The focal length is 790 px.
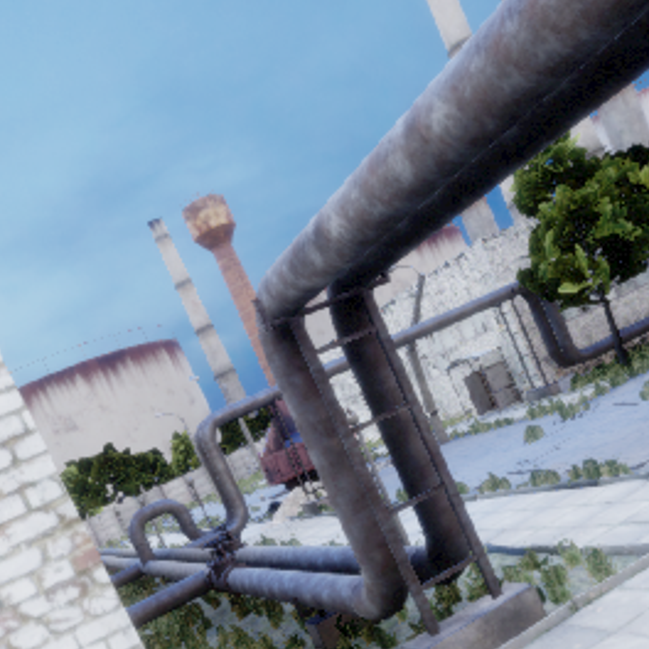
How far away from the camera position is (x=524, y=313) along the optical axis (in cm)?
3857

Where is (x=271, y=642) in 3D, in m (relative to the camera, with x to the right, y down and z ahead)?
(-0.97, 5.89, 13.64)

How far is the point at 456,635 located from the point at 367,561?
55.3 inches

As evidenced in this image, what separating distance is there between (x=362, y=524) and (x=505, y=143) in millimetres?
4812

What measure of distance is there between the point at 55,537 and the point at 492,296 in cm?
2947

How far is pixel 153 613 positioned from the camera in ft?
59.8

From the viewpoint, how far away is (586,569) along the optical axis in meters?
10.5

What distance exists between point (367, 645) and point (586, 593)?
3721mm

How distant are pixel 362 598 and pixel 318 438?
2.32 meters

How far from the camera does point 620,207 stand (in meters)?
32.7

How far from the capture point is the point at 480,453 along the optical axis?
90.8ft

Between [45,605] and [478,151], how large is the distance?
600 centimetres

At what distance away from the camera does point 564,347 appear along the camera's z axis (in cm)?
3643

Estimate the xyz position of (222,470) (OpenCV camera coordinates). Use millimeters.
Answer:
(-3826, 5620, 29058)

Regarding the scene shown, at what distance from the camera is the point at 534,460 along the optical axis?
2145cm

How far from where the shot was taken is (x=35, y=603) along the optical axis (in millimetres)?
7731

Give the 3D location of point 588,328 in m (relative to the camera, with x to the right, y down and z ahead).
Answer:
(13.06, 0.51, 39.73)

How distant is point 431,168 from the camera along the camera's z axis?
602cm
